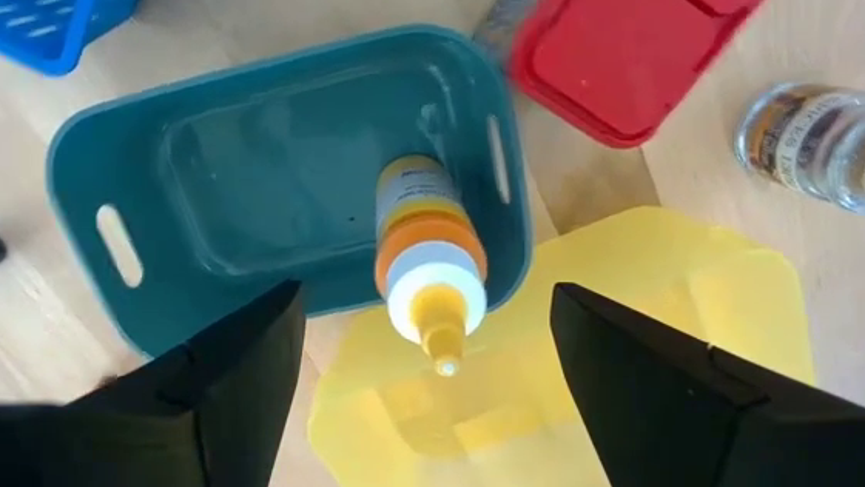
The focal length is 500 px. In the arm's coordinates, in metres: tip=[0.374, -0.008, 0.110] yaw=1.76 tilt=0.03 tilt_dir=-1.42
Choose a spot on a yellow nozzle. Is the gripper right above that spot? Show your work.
Yellow nozzle: at (440, 319)
Where the gripper would land: (427, 241)
Gap right in the image ≈ 0.003 m
Gap up in the image ≈ -0.012 m
Image right, in the arm's axes = (cos(yaw), sin(yaw)) = (cos(1.76), sin(1.76)) = (-0.188, 0.982)
Image up, in the arm's axes = (-sin(yaw), cos(yaw)) = (-0.982, -0.188)
Move = gap right × image right + gap up × image up = 0.003 × (-0.188, 0.982) + (-0.012) × (-0.982, -0.188) = (0.011, 0.005) m
Goal = tip + move = (0.374, -0.008) + (0.011, 0.005) = (0.385, -0.003) m
Length of the move = √(0.011² + 0.005²) = 0.012 m
Lined up (within 0.02 m)? 0.012 < 0.02, so yes
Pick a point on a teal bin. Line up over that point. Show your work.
Teal bin: at (205, 162)
Where the gripper would land: (427, 241)
Gap right in the image ≈ -0.094 m
Gap up in the image ≈ 0.002 m
Image right, in the arm's axes = (cos(yaw), sin(yaw)) = (cos(1.76), sin(1.76)) = (-0.188, 0.982)
Image up, in the arm's axes = (-sin(yaw), cos(yaw)) = (-0.982, -0.188)
Move = gap right × image right + gap up × image up = -0.094 × (-0.188, 0.982) + 0.002 × (-0.982, -0.188) = (0.016, -0.093) m
Goal = tip + move = (0.374, -0.008) + (0.016, -0.093) = (0.390, -0.101) m
Length of the move = √(0.016² + (-0.093)²) = 0.094 m
Lined up to begin with (within 0.02 m)? 0.094 ≥ 0.02, so no
